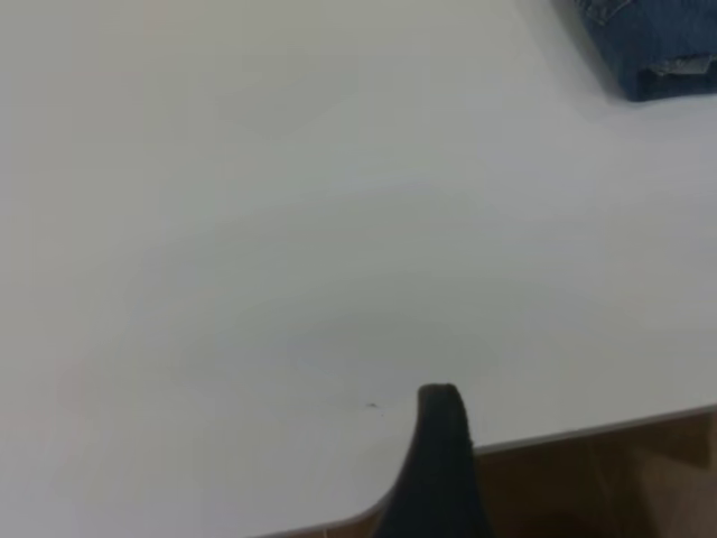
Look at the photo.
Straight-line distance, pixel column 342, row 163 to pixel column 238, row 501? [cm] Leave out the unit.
25.0
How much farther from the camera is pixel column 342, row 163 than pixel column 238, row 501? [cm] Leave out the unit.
12.5
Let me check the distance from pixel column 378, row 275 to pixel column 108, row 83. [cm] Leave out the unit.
29.5
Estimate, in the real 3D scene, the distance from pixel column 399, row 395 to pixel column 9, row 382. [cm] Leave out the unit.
24.3
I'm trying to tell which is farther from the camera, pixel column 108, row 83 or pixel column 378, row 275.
pixel column 108, row 83
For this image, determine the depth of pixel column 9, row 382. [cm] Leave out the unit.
43.3
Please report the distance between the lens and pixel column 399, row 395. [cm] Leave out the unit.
41.1
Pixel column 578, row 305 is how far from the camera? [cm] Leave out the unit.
43.3
